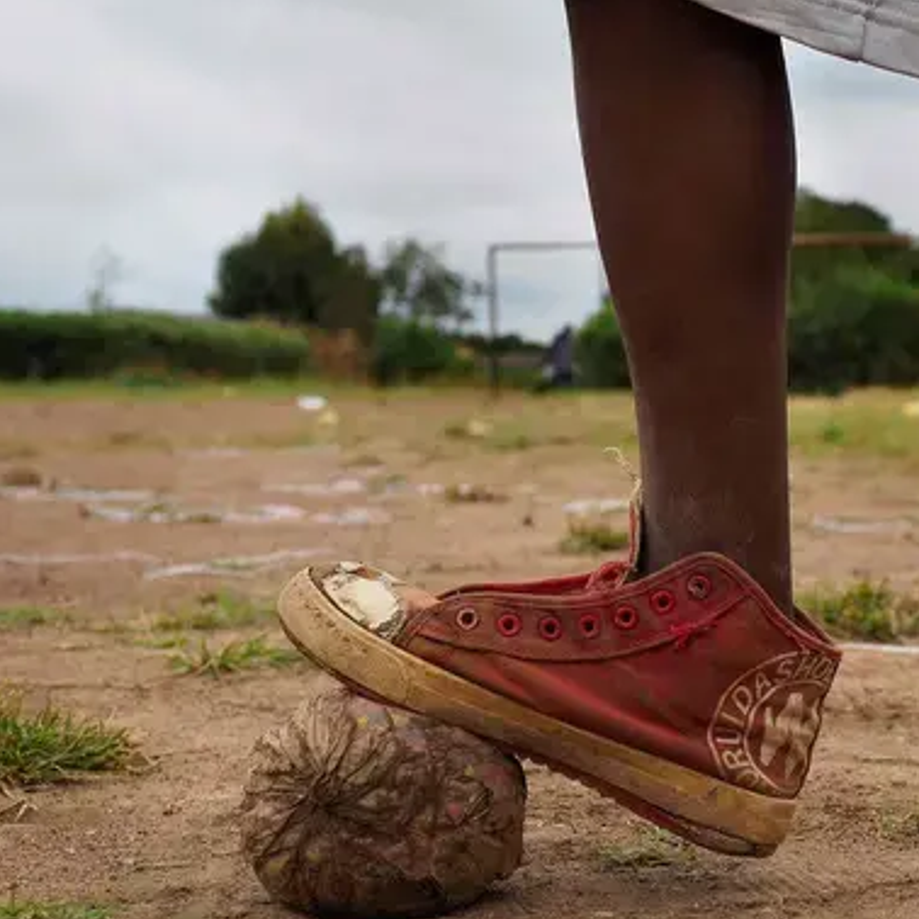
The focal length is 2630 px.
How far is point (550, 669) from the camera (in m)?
1.11
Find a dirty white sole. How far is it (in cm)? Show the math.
Pixel: (536, 733)
Edge pixels: (283, 616), (779, 839)
Size in pixels = sqrt((779 - 283)**2 + (839 - 616)**2) = 544 px
Real size ~ 22.9 cm
Depth = focal length * real size / size in pixels = 2630 * 22.9 / 544 = 110.7 cm
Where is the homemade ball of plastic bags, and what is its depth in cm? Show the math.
Pixel: (380, 813)
Edge pixels: (241, 803), (521, 825)
Size in pixels = sqrt((521 - 241)**2 + (825 - 803)**2) = 281 px
Real size ~ 11.8 cm
Depth = focal length * real size / size in pixels = 2630 * 11.8 / 281 = 110.4 cm
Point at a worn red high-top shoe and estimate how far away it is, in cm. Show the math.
Pixel: (601, 679)
Edge pixels: (280, 601), (815, 733)
Size in pixels = sqrt((815 - 280)**2 + (733 - 601)**2) = 551 px
Real size ~ 23.3 cm
Depth = focal length * real size / size in pixels = 2630 * 23.3 / 551 = 111.2 cm
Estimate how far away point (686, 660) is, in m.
1.11
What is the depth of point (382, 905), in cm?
109.9
